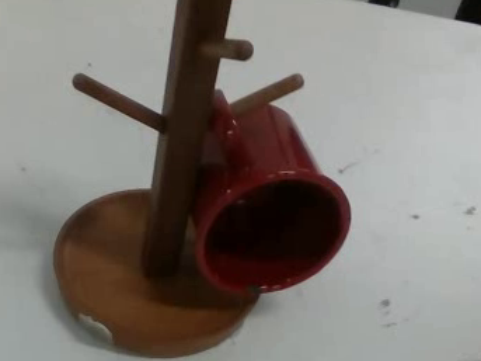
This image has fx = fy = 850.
The red mug at (269, 218) measures 9.4 centimetres across.
The brown wooden mug tree at (129, 281) lies at roughly 58.7 centimetres from the camera.
The red mug at (269, 218) appears at a camera distance of 59.1 centimetres.
